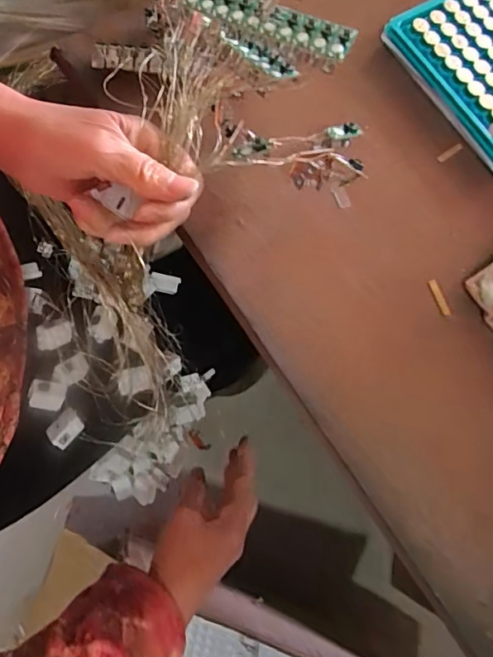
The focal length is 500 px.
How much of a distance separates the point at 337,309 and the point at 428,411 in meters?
0.071

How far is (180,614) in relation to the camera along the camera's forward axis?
15.28 inches

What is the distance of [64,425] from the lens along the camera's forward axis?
1.289ft

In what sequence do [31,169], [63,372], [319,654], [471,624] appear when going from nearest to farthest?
[31,169], [471,624], [63,372], [319,654]

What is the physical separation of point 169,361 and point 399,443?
0.610 ft

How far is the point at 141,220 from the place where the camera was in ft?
0.823

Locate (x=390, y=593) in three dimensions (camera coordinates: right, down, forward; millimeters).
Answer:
(212, 421, 1052)

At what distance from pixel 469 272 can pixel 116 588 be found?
0.325m

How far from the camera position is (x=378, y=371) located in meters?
0.326

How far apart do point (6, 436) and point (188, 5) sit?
12.64 inches

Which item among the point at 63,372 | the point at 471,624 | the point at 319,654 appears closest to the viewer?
the point at 471,624

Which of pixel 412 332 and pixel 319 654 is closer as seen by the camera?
pixel 412 332

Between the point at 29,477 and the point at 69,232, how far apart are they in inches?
9.17

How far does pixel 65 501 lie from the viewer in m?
0.928

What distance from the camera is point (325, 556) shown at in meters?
1.031

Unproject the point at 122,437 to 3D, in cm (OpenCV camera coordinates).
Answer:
(-12.4, 9.4, 48.2)

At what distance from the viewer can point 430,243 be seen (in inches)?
13.67

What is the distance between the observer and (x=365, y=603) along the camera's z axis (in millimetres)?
1049

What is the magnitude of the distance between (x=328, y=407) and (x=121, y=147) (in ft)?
0.606

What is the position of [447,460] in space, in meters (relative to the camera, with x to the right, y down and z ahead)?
(0.099, 0.062, 0.327)

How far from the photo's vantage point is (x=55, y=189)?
26.1 centimetres
